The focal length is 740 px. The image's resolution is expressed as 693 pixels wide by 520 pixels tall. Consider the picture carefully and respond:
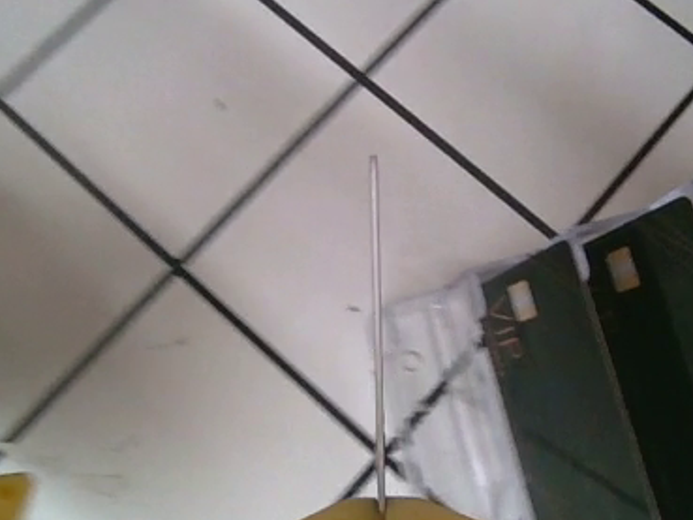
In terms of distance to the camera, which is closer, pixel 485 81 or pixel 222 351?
pixel 222 351

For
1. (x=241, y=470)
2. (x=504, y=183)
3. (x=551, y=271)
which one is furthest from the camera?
(x=504, y=183)

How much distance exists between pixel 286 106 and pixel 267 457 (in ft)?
0.43

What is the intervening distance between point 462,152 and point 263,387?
113 mm

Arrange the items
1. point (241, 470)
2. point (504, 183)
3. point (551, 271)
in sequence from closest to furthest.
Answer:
point (551, 271)
point (241, 470)
point (504, 183)

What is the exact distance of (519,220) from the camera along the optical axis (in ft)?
0.89

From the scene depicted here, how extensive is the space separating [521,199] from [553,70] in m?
0.06

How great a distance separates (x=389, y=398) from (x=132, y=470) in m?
0.09

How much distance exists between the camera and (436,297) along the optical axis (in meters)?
0.27

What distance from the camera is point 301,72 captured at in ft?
0.94

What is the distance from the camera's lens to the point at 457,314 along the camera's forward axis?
26.5 cm

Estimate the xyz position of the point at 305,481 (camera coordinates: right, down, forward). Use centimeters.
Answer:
(-1.4, 7.6, 25.3)

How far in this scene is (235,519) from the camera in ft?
0.82

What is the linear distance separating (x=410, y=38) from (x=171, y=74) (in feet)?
0.31

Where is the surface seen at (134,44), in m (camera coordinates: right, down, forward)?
(-0.083, -0.084, 0.292)

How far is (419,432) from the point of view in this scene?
0.26 meters

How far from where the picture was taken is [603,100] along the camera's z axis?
283 millimetres

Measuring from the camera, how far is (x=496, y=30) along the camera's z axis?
0.954 feet

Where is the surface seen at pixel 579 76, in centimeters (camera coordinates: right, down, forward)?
(9.0, -7.1, 28.6)

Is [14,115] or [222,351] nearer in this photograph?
[222,351]

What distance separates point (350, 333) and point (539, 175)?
0.09 metres

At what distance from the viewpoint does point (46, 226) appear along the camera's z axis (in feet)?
0.91

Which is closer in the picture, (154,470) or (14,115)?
(154,470)
